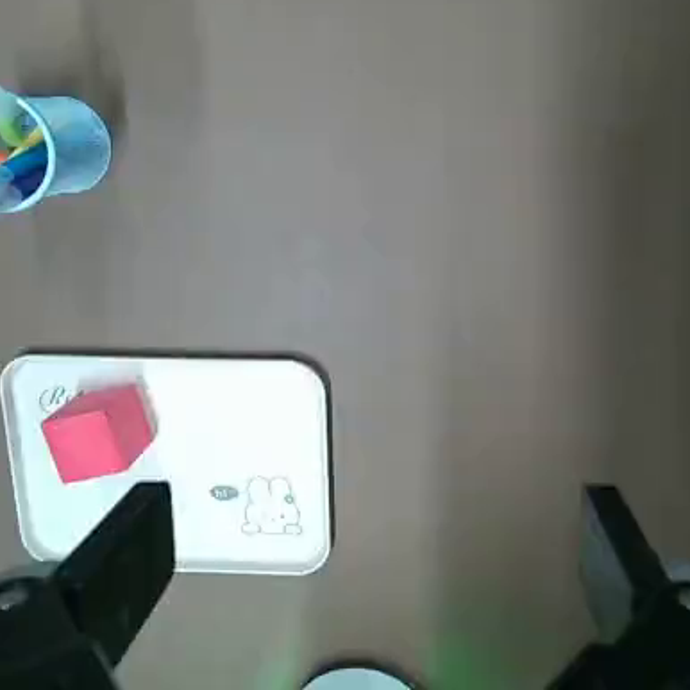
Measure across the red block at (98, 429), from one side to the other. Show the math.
Physical size ≈ 7.9 cm
Opposite edges: (86, 391), (113, 473)
Size in pixels = √((113 - 86)² + (473 - 391)²) = 86 px
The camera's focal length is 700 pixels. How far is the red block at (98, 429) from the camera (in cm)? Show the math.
Depth = focal length × physical size / size in pixels = 700 × 7.9 / 86 = 64.3 cm
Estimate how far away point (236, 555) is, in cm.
68.2
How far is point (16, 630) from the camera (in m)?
0.090
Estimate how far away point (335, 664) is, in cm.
70.6
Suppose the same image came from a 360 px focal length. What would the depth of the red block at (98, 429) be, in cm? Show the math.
Depth = focal length × physical size / size in pixels = 360 × 7.9 / 86 = 33.1 cm
